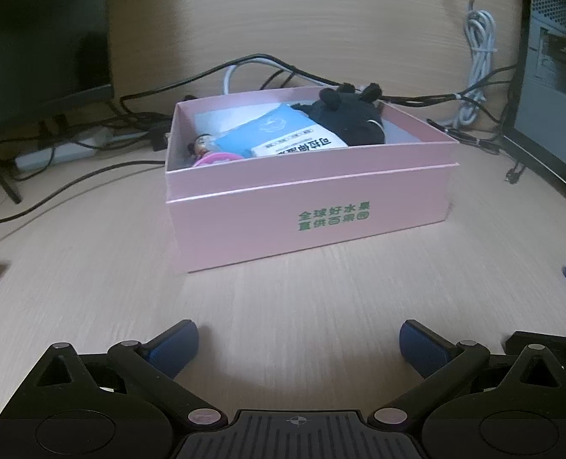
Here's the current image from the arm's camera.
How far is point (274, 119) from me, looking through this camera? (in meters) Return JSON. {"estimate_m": 0.226}
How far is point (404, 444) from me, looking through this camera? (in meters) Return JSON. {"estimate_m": 0.047}
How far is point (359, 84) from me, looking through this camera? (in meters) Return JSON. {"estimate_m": 0.410}
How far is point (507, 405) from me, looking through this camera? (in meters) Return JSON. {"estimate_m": 0.050}
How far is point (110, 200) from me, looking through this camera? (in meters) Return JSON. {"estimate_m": 0.275}
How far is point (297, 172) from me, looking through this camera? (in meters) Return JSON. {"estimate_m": 0.173}
